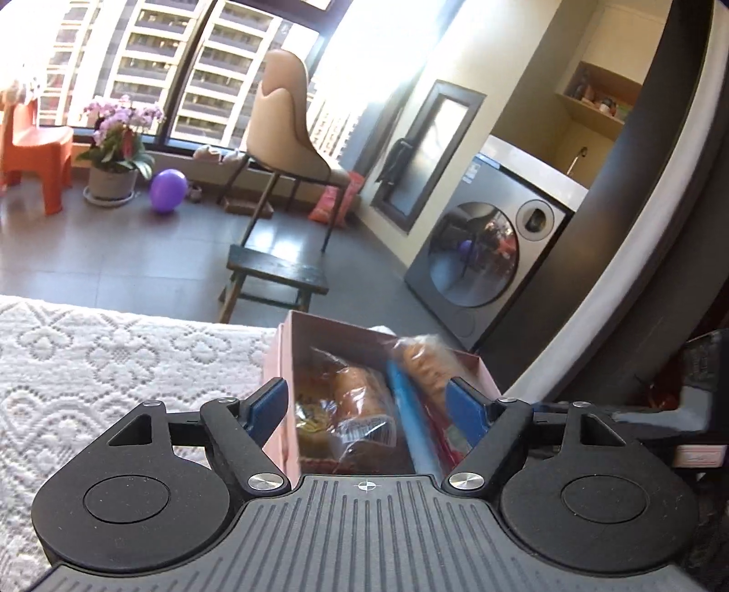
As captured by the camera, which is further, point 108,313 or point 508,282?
point 508,282

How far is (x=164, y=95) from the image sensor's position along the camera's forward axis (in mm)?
1414

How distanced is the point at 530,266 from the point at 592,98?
123.0 cm

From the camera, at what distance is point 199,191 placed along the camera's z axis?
159.2 cm

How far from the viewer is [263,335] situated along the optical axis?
0.988 feet

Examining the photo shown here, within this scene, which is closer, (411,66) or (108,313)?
(108,313)

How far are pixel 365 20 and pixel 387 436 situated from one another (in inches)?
91.26

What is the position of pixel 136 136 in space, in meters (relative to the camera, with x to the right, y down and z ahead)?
(-1.070, -0.770, 1.194)

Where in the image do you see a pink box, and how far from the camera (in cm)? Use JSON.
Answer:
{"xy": [285, 364], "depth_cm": 20.0}

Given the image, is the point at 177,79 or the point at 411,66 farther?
the point at 411,66

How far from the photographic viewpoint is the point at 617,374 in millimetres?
1241

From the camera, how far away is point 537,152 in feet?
5.599

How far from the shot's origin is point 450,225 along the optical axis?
1.700 metres

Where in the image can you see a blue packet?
[410, 424]

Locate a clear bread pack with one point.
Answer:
[353,410]

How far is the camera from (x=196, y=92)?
151.1cm

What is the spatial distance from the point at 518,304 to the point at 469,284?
0.937ft

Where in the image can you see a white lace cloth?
(105, 360)

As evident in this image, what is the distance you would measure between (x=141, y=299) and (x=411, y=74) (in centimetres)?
208.3

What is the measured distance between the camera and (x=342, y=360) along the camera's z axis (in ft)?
0.845

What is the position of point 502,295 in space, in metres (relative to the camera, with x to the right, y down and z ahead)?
(0.618, -0.024, 1.451)
